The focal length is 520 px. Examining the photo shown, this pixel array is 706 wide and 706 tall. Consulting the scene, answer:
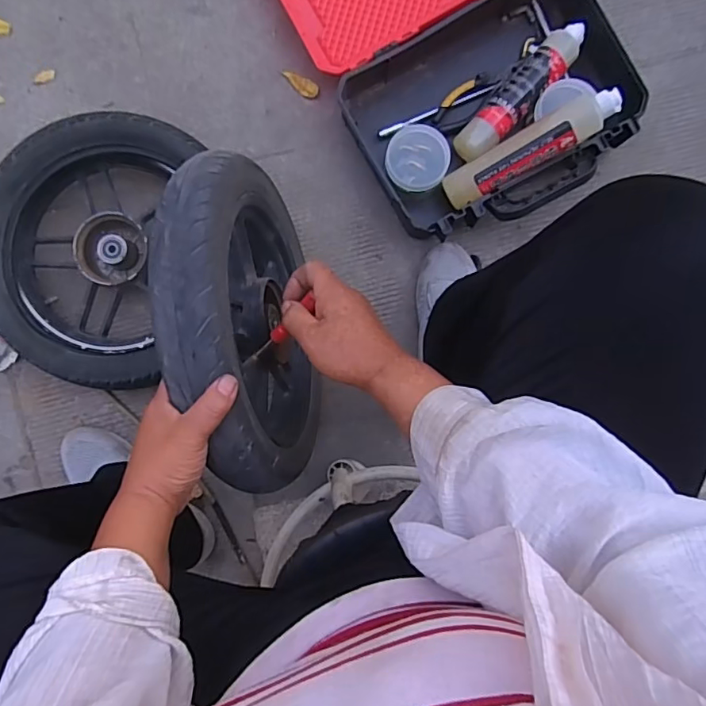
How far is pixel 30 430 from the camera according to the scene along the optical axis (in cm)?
75.0

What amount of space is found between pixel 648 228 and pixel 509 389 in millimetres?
139

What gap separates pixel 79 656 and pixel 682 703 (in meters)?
0.306

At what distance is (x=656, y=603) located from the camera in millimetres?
231

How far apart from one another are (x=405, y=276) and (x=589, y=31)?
1.369ft

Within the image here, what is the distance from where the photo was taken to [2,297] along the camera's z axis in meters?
0.664

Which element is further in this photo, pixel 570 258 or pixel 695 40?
pixel 695 40

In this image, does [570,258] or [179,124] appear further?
[179,124]

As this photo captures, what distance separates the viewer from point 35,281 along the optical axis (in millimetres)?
708

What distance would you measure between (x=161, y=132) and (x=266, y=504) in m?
0.525

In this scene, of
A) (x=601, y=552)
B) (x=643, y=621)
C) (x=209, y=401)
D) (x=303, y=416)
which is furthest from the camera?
(x=303, y=416)

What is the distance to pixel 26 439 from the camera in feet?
2.456

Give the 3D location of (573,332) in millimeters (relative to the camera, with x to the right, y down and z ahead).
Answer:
(158, -14, 375)

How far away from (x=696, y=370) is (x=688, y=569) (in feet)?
0.485

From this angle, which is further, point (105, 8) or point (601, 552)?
point (105, 8)

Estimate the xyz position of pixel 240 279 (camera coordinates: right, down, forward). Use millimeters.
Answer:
(-117, -76, 546)

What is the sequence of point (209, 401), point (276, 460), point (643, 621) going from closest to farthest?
point (643, 621) → point (209, 401) → point (276, 460)

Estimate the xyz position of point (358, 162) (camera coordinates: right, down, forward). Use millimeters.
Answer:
(9, -277, 761)

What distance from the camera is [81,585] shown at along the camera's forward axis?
0.334 metres

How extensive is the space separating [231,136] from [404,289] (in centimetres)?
33.5

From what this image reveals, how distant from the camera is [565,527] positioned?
294 mm

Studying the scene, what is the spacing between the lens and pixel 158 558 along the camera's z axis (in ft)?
1.254

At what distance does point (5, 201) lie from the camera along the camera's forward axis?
0.664 m
